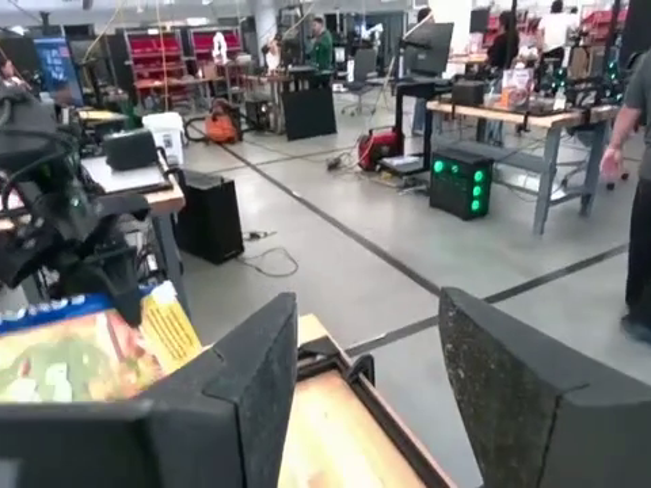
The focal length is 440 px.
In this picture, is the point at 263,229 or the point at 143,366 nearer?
the point at 143,366

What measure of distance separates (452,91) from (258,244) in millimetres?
2165

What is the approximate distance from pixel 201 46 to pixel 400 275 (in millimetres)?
4264

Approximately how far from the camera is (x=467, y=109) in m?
3.666

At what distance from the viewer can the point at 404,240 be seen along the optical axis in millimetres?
3545

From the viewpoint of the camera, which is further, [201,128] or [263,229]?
[201,128]

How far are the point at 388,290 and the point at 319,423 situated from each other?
7.083 ft

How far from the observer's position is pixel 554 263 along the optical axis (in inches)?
120.26

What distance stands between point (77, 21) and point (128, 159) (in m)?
3.568

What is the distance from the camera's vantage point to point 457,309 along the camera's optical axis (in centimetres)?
9.2

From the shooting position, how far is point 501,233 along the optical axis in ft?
11.676

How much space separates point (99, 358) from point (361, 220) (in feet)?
11.983

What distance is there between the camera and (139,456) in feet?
0.122

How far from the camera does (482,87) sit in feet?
11.857

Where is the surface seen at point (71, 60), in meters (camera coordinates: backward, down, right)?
(-3.280, -1.399, -1.934)

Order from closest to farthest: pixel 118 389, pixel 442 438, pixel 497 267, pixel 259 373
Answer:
1. pixel 259 373
2. pixel 118 389
3. pixel 442 438
4. pixel 497 267

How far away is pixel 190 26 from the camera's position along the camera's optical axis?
541.6cm

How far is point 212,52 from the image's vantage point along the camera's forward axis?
5.619 meters

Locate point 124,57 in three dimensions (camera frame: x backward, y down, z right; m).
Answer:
(-5.051, -2.178, -2.350)

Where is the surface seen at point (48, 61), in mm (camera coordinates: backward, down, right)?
(-3344, -1417, -2154)

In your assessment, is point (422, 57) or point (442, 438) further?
point (422, 57)

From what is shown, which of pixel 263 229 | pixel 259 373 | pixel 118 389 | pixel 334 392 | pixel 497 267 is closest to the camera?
pixel 259 373

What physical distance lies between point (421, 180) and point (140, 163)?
3108 mm
